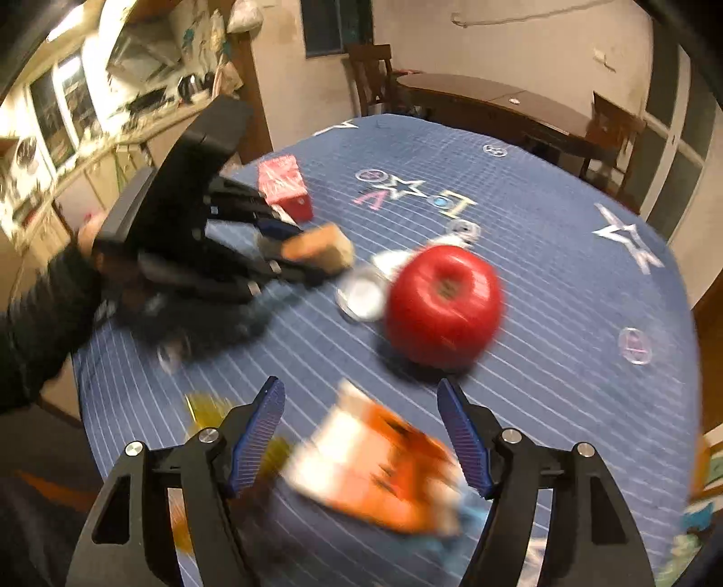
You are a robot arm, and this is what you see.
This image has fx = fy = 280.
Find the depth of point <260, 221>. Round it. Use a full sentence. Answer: In camera coordinates, point <260, 221> has a depth of 22 cm.
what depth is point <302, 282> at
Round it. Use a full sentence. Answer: In camera coordinates, point <302, 282> has a depth of 25 cm.
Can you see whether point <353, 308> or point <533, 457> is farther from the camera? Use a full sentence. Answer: Given point <353, 308> and point <533, 457>, the farther one from the lens is point <353, 308>.
